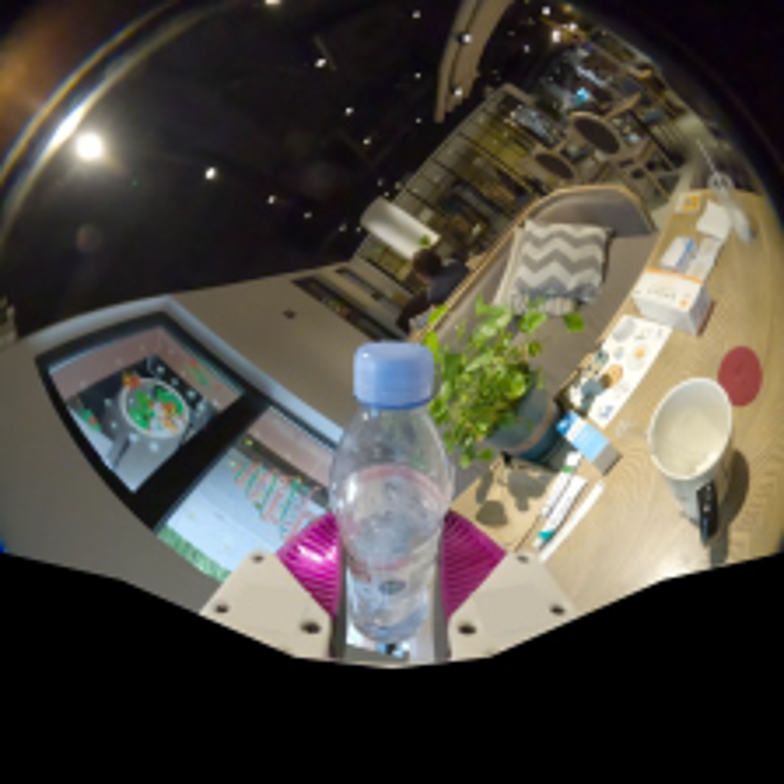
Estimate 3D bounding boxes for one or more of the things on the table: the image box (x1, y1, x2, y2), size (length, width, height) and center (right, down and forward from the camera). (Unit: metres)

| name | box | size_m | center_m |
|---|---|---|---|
| blue and white box | [556, 413, 620, 472] | [0.105, 0.039, 0.041] | [0.281, 0.073, 0.370] |

